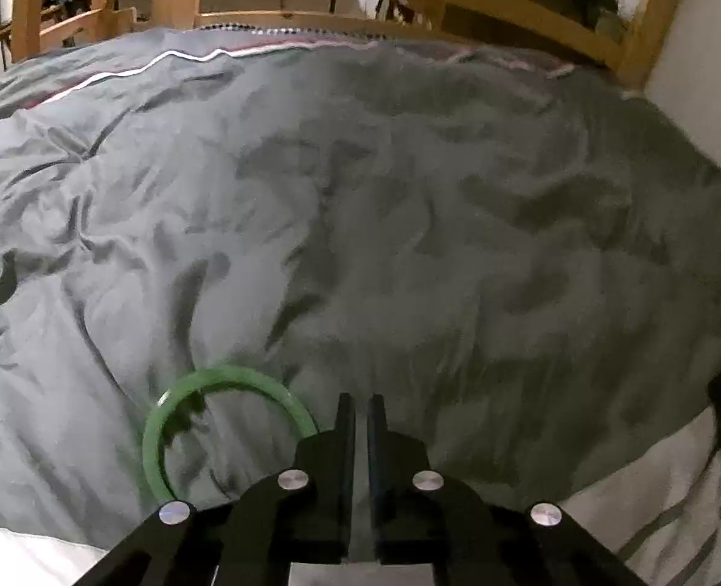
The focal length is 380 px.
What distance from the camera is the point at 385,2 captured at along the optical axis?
1.27m

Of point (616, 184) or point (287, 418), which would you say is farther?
point (616, 184)

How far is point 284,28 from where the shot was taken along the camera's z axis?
1.985 feet

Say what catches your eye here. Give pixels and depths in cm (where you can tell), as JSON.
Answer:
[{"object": "grey duvet", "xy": [367, 219], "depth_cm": 24.0}, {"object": "green bangle", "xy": [165, 426]}]

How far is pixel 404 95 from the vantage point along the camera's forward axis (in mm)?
367

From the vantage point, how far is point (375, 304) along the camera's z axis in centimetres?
19.6

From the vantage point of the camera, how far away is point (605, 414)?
0.572ft

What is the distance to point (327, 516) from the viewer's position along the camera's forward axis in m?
0.06

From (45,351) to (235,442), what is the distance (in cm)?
11.2

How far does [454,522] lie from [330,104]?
1.158 ft

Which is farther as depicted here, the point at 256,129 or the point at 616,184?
the point at 616,184

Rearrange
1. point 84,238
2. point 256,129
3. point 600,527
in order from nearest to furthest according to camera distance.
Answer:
point 600,527
point 84,238
point 256,129

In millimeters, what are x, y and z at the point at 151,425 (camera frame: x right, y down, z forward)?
(-82, 50, 123)

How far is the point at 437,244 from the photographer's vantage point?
237 millimetres

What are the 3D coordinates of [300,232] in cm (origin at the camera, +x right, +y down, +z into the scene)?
(-3.4, -3.5, 21.0)

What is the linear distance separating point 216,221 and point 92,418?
12.8 cm

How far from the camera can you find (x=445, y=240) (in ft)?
0.79

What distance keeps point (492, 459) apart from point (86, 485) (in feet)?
0.58
